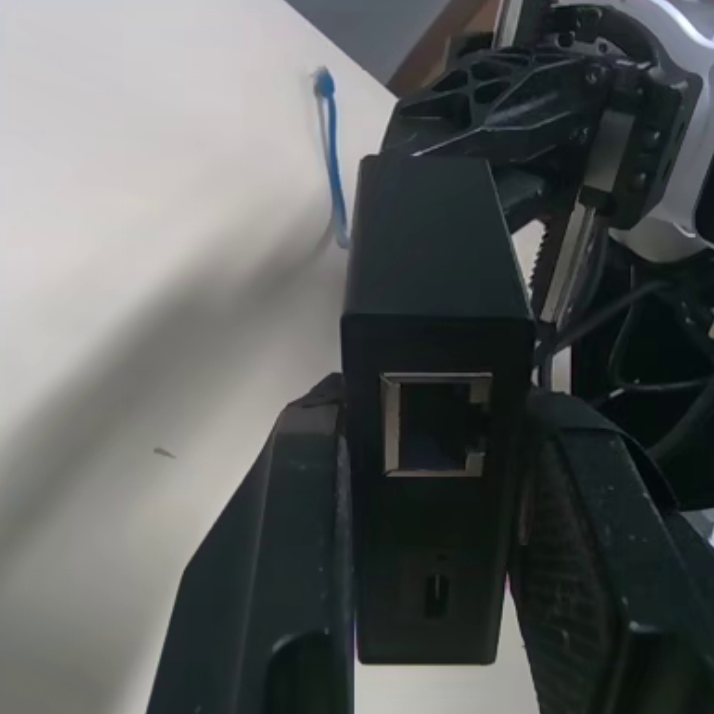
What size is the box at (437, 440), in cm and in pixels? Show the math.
Physical size ≈ 7.1 cm
Edges: (437, 158), (437, 661)
Size in the image = 661 − 158 = 503 px
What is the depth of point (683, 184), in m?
0.172
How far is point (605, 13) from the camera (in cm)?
17.8
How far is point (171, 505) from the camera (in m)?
0.201
